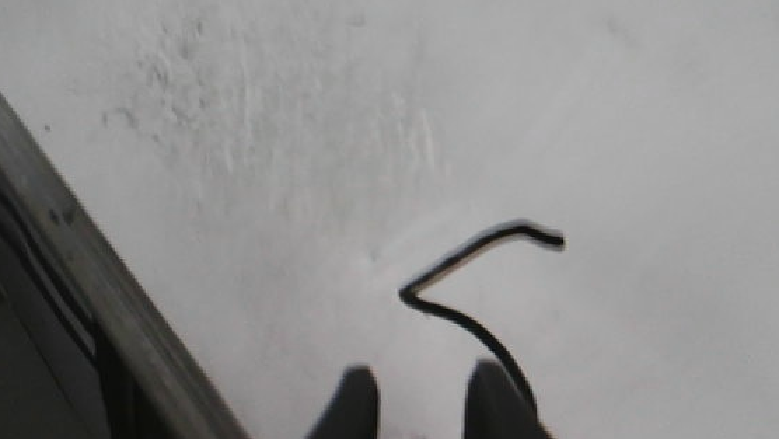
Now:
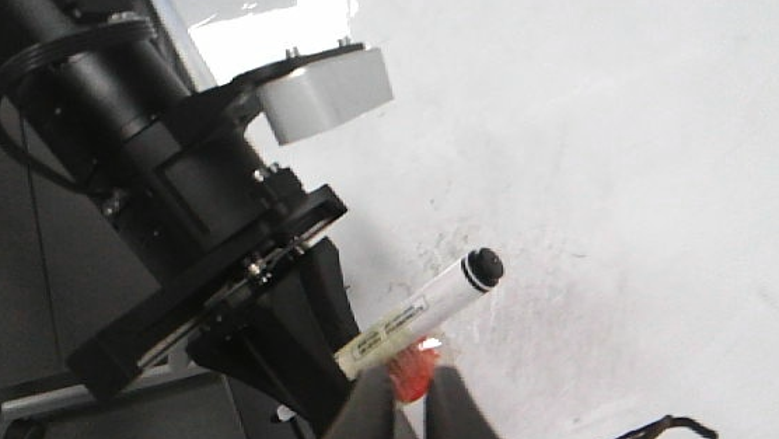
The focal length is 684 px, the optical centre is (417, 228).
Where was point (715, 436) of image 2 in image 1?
[560, 244]
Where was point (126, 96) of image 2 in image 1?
moved
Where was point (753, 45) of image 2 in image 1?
out of view
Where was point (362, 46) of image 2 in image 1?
moved
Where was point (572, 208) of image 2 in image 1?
out of view
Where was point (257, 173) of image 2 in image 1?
moved
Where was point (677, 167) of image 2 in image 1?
out of view
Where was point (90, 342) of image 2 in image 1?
moved
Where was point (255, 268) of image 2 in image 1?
out of view
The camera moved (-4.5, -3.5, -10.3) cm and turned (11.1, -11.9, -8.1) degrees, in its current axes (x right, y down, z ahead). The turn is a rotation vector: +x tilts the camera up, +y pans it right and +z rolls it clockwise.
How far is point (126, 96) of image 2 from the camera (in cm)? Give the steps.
In image 1: it moved, so can't triangulate
Depth by eye ≈ 25.5 cm
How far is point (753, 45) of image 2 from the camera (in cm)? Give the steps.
In image 1: out of view, so can't triangulate
Depth by eye ≈ 32.3 cm
